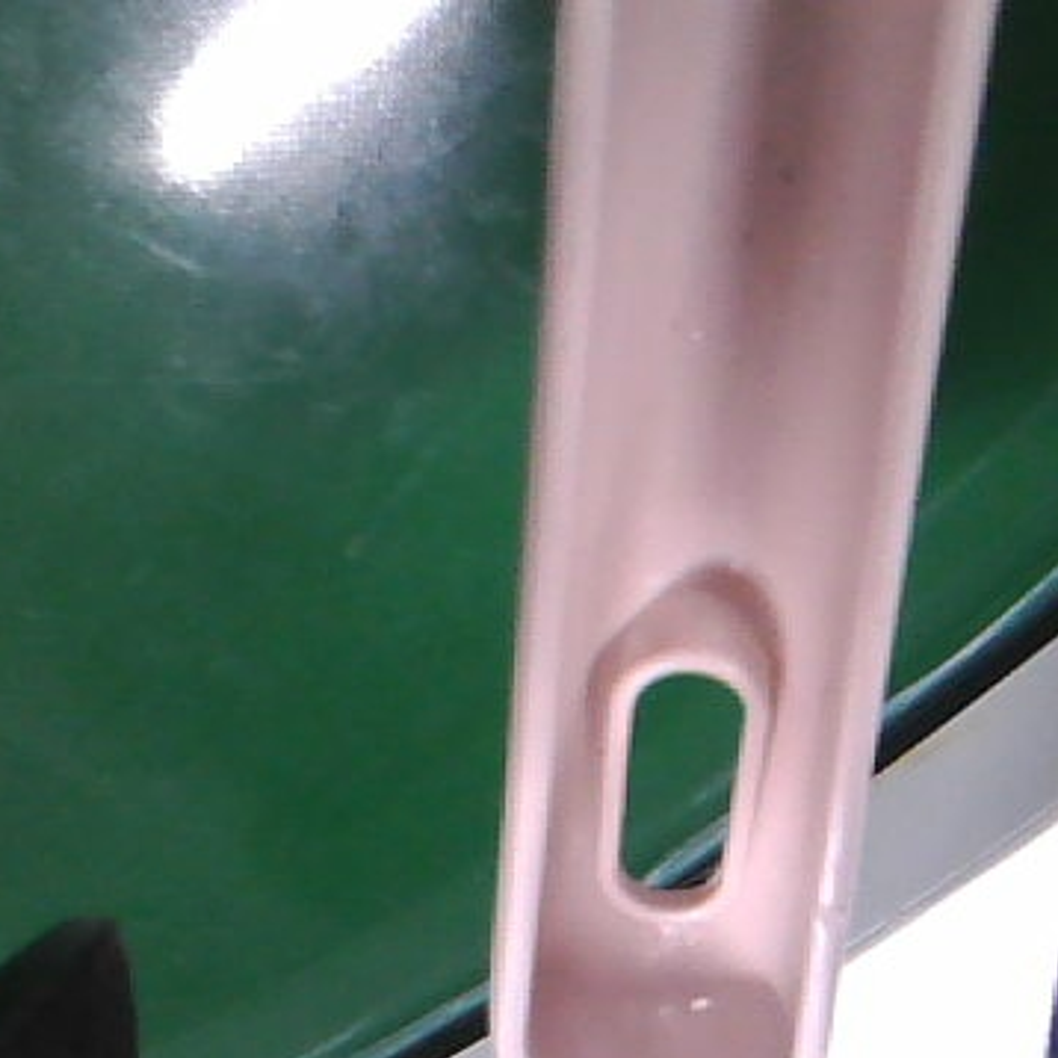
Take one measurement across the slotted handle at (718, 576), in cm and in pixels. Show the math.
Actual span ≈ 3.4 cm
Endpoints: (528, 563), (896, 589)
Apparent span = sqrt((896 - 528)^2 + (589 - 563)^2) = 369 px
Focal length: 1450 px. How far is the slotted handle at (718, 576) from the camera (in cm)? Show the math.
Distance = focal length * actual span / apparent span = 1450 * 3.4 / 369 = 13.4 cm
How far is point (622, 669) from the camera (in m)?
0.14
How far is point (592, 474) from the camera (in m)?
0.14
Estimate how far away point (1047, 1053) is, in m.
0.12
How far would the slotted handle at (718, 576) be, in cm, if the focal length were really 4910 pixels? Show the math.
Distance = focal length * actual span / apparent span = 4910 * 3.4 / 369 = 45.2 cm
